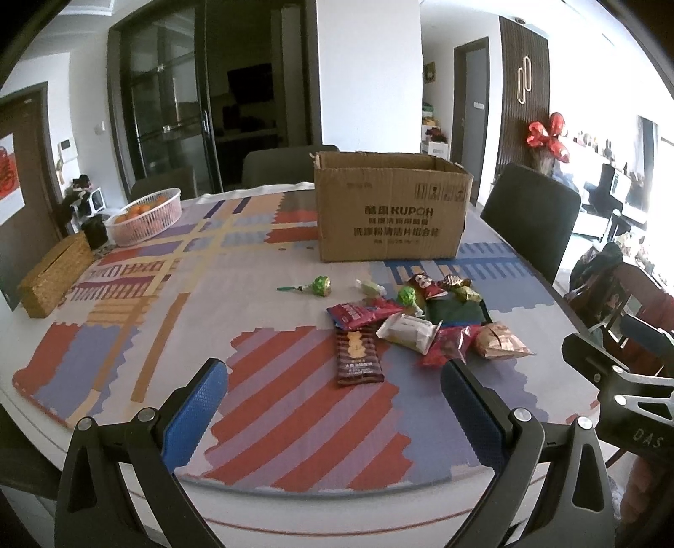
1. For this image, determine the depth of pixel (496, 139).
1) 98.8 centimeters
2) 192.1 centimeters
2
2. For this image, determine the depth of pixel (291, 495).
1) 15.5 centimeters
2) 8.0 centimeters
1
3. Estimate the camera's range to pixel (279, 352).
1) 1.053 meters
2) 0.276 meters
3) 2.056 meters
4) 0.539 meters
2
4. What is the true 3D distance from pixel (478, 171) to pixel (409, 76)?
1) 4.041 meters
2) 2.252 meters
2
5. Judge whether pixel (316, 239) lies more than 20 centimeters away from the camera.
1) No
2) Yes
2
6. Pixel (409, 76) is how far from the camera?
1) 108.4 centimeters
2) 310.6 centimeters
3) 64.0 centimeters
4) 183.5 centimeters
1
